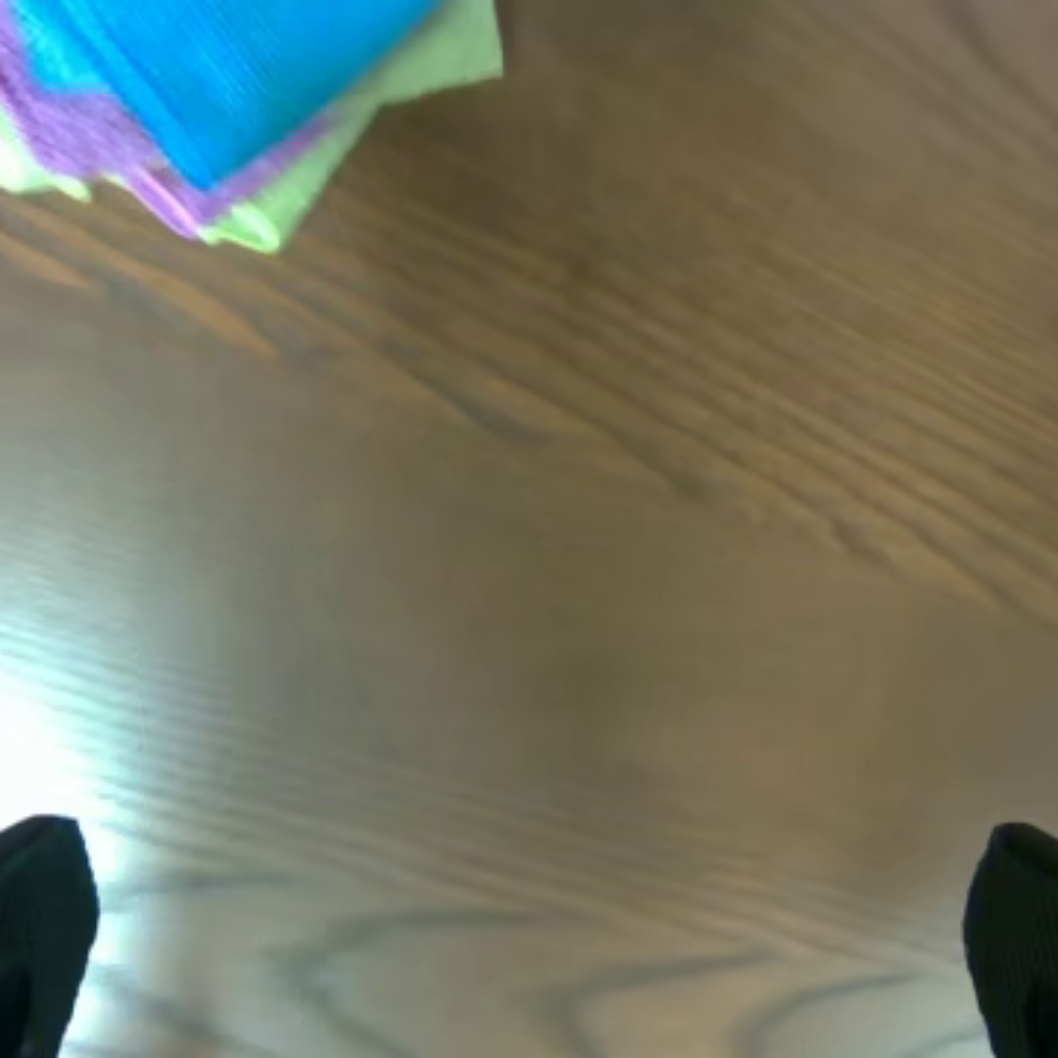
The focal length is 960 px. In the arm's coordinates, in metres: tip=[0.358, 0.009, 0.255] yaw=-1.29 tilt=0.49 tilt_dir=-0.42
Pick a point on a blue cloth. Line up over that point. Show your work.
Blue cloth: at (224, 72)
Where the gripper would land: (283, 560)
Error right in the image: about -0.021 m
Error up in the image: about 0.127 m
Image right, in the arm's axes = (cos(yaw), sin(yaw)) = (cos(-1.29), sin(-1.29)) = (0.277, -0.961)
Image up, in the arm's axes = (-sin(yaw), cos(yaw)) = (0.961, 0.277)
Move = error right * image right + error up * image up = -0.021 * (0.277, -0.961) + 0.127 * (0.961, 0.277) = (0.116, 0.055) m
Goal = tip + move = (0.358, 0.009) + (0.116, 0.055) = (0.474, 0.064) m
Distance to move = sqrt(0.116^2 + 0.055^2) = 0.128 m
Lined up already (within 0.02 m)? 0.128 >= 0.02, so no
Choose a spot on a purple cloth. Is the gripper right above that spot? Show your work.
Purple cloth: at (86, 142)
Where the gripper would land: (283, 560)
Error right in the image: about -0.052 m
Error up in the image: about 0.114 m
Image right, in the arm's axes = (cos(yaw), sin(yaw)) = (cos(-1.29), sin(-1.29)) = (0.277, -0.961)
Image up, in the arm's axes = (-sin(yaw), cos(yaw)) = (0.961, 0.277)
Move = error right * image right + error up * image up = -0.052 * (0.277, -0.961) + 0.114 * (0.961, 0.277) = (0.095, 0.082) m
Goal = tip + move = (0.358, 0.009) + (0.095, 0.082) = (0.453, 0.091) m
Distance to move = sqrt(0.095^2 + 0.082^2) = 0.125 m
Lined up (within 0.02 m)? 0.125 >= 0.02, so no
